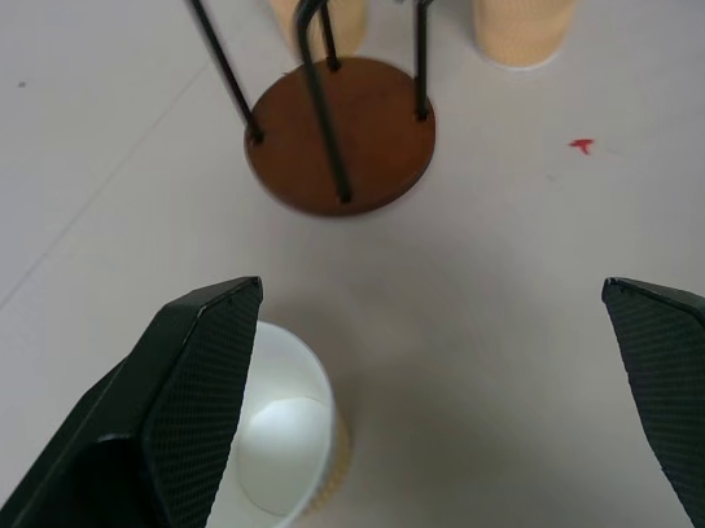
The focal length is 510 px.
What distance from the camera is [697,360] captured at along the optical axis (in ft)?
0.235

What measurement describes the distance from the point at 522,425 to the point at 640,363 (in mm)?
156

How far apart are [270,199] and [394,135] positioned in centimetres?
8.6

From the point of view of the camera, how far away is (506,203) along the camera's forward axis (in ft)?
0.941

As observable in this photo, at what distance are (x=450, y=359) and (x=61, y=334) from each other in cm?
22.9

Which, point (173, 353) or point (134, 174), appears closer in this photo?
point (173, 353)

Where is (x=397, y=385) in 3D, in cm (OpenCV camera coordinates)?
(2.3, 6.1, 25.6)

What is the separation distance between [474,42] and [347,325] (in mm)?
215

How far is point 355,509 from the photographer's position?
0.771ft

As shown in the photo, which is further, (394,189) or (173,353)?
(394,189)

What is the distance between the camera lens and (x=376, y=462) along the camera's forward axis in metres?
0.243

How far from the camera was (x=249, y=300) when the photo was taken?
3.92 inches

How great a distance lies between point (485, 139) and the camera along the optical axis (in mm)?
308

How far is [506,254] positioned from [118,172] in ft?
0.864

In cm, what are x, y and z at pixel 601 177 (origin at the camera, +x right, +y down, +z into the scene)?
(14.1, -4.9, 28.0)

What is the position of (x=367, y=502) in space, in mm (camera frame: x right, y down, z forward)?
(7, 110, 235)

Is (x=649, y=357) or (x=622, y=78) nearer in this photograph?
(x=649, y=357)

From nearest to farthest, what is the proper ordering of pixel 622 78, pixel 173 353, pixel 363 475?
pixel 173 353
pixel 363 475
pixel 622 78

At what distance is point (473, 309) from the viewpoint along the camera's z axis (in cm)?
26.4

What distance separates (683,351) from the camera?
75 mm

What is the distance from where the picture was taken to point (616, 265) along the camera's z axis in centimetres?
25.6

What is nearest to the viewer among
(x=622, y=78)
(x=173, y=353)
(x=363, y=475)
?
(x=173, y=353)

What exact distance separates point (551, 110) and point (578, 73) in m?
0.036
